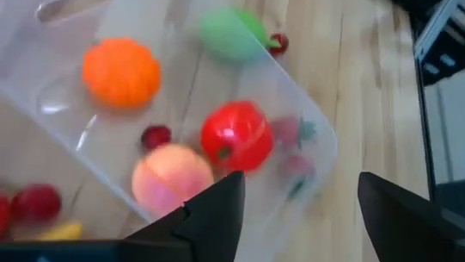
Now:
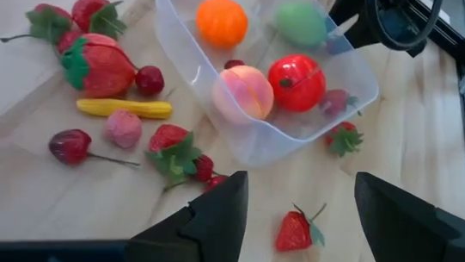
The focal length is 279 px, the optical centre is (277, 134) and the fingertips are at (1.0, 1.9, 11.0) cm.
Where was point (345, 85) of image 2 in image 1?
[295, 110]
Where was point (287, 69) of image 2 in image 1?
[224, 137]
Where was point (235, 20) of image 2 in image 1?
[142, 77]
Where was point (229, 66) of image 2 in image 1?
[147, 148]
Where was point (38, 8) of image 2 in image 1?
out of view
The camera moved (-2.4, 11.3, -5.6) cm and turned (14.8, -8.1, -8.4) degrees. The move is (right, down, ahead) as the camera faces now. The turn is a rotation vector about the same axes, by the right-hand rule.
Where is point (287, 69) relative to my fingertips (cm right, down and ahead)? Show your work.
Match in image 1: (224, 137)
Lens distortion: small
With the camera's turn undone = (224, 137) rotated by (-14.8, 8.1, 8.4) degrees = (258, 205)
Parallax in y = 205 − 69 = 136 px
Pixels from centre = 205 − 134 = 71 px
Depth = (focal length × move down − pixels from centre × move ahead) ÷ parallax = (279 × 11.3 − 71 × (-5.6)) ÷ 136 = (3152.7 − (-397.6)) ÷ 136 = 3550.3 ÷ 136 = 26.1 cm
Right of the camera = (x − centre x) × depth ÷ focal length = (287 − 277) × 26.1 ÷ 279 = 0.9 cm
Down from the camera = (y − centre y) × depth ÷ focal length = (69 − 134) × 26.1 ÷ 279 = -6.1 cm
From the fingertips = (right, down, depth) − fingertips = (0.9, -6.1, 26.1) − (1.0, 1.9, 11.0) = (-0.1, -8.0, 15.1) cm
Would closing now pinch that exact spot? no
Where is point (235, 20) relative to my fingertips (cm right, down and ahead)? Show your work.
Match in image 1: (142, 77)
Lens distortion: small
With the camera's turn undone = (142, 77) rotated by (-14.8, 8.1, 8.4) degrees = (194, 136)
Parallax in y = 136 − 20 = 116 px
Pixels from centre = 136 − 134 = 2 px
Depth = (focal length × move down − pixels from centre × move ahead) ÷ parallax = (279 × 11.3 − 2 × (-5.6)) ÷ 116 = (3152.7 − (-11.2)) ÷ 116 = 3163.9 ÷ 116 = 27.3 cm
Right of the camera = (x − centre x) × depth ÷ focal length = (235 − 277) × 27.3 ÷ 279 = -4.1 cm
Down from the camera = (y − centre y) × depth ÷ focal length = (20 − 134) × 27.3 ÷ 279 = -11.2 cm
From the fingertips = (right, down, depth) − fingertips = (-4.1, -11.2, 27.3) − (1.0, 1.9, 11.0) = (-5.1, -13.1, 16.3) cm
Would closing now pinch that exact spot? no
